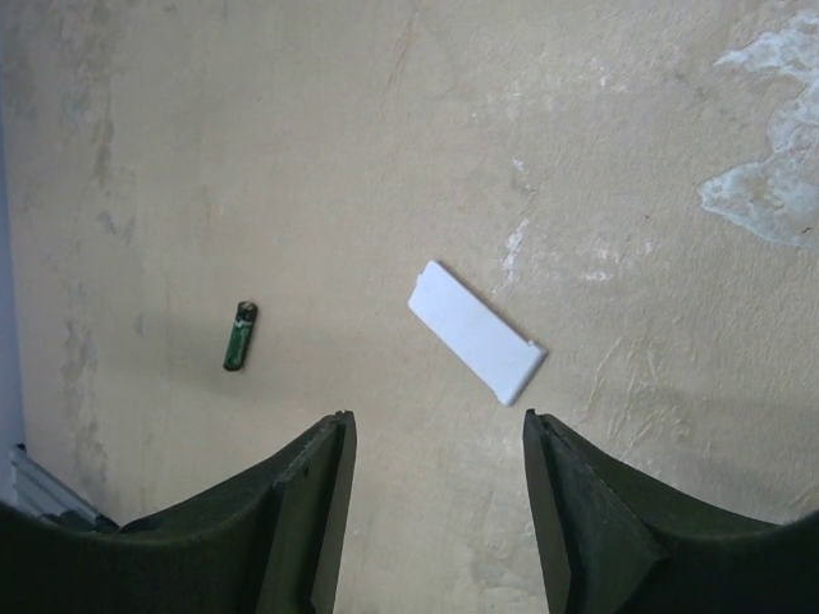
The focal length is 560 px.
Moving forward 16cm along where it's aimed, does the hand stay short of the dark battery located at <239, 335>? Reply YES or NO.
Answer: NO
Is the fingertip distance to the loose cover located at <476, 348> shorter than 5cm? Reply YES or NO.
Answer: NO
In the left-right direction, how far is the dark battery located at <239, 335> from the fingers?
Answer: I'd say 0.114m to the left.
